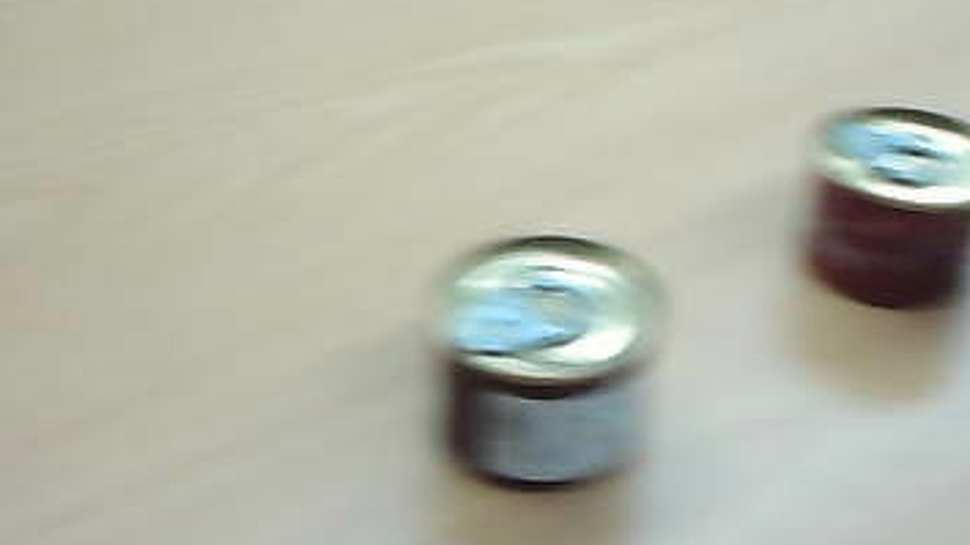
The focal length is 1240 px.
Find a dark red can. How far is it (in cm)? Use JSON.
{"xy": [905, 204], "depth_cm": 35.2}
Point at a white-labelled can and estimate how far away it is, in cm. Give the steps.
Pixel: (549, 360)
Edges: (550, 236), (550, 486)
Size in pixels = 486 − 236 = 250 px
Real size ≈ 6.3 cm
Distance = focal length × real size ÷ size in pixels = 1240 × 6.3 ÷ 250 = 31.2 cm
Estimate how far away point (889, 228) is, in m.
0.358
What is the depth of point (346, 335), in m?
0.358
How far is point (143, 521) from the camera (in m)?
0.299
